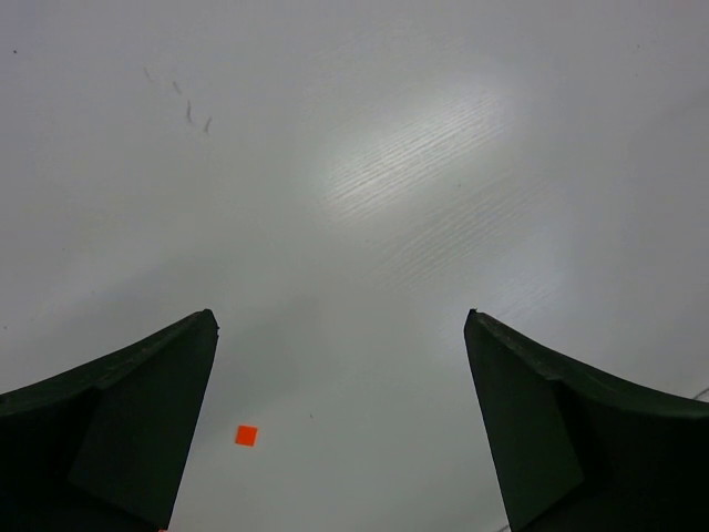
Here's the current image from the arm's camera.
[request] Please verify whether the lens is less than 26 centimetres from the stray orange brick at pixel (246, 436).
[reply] no
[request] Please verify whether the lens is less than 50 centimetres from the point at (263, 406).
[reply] yes
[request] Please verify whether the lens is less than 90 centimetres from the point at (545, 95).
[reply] yes
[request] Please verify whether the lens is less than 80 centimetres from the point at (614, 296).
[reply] yes
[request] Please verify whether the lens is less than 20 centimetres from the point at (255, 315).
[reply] no
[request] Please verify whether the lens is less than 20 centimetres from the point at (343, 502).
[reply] no
